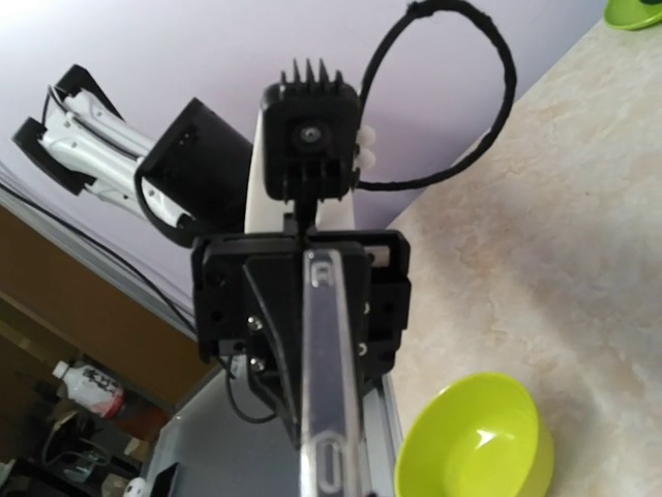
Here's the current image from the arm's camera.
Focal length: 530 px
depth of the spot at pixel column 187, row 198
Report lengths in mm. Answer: 288 millimetres
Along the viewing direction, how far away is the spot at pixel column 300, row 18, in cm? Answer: 62.8 centimetres
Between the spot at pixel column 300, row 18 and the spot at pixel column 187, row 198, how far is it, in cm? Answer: 43.0 centimetres
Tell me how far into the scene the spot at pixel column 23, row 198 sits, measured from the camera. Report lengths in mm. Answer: 718 millimetres
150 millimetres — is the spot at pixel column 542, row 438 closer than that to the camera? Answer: no
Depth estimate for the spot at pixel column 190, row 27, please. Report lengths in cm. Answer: 62.7 centimetres
